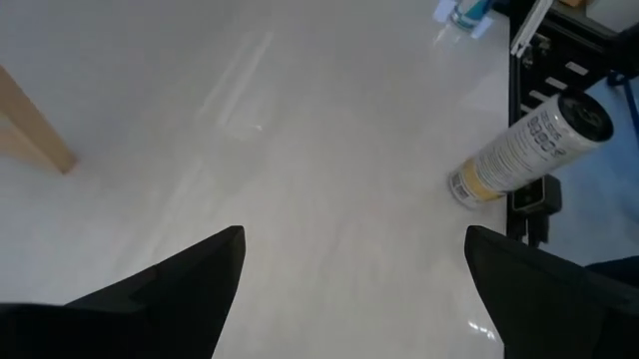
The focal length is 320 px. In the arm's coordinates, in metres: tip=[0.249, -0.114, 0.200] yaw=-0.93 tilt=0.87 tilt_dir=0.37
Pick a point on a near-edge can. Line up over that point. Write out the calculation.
Near-edge can: at (524, 150)
Spot straight below the gripper: (262, 308)
Offset right in the image ≈ 0.212 m
Offset up in the image ≈ 0.132 m
Image right, in the arm's axes = (cos(yaw), sin(yaw)) = (cos(-0.93), sin(-0.93)) = (0.598, -0.802)
Image up, in the arm's axes = (-sin(yaw), cos(yaw)) = (0.802, 0.598)
Move = offset right * image right + offset up * image up = 0.212 * (0.598, -0.802) + 0.132 * (0.802, 0.598) = (0.233, -0.091) m
Target = tip + move = (0.249, -0.114) + (0.233, -0.091) = (0.482, -0.205) m
Distance to move = sqrt(0.233^2 + (-0.091)^2) = 0.250 m
Lined up before moving (within 0.02 m)? 0.250 >= 0.02, so no
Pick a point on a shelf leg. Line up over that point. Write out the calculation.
Shelf leg: at (29, 130)
Spot straight below the gripper: (262, 308)
Offset right in the image ≈ -0.189 m
Offset up in the image ≈ 0.108 m
Image right, in the arm's axes = (cos(yaw), sin(yaw)) = (cos(-0.93), sin(-0.93)) = (0.598, -0.802)
Image up, in the arm's axes = (-sin(yaw), cos(yaw)) = (0.802, 0.598)
Move = offset right * image right + offset up * image up = -0.189 * (0.598, -0.802) + 0.108 * (0.802, 0.598) = (-0.026, 0.216) m
Target = tip + move = (0.249, -0.114) + (-0.026, 0.216) = (0.223, 0.102) m
Distance to move = sqrt((-0.026)^2 + 0.216^2) = 0.218 m
Lined up before moving (within 0.02 m)? 0.218 >= 0.02, so no
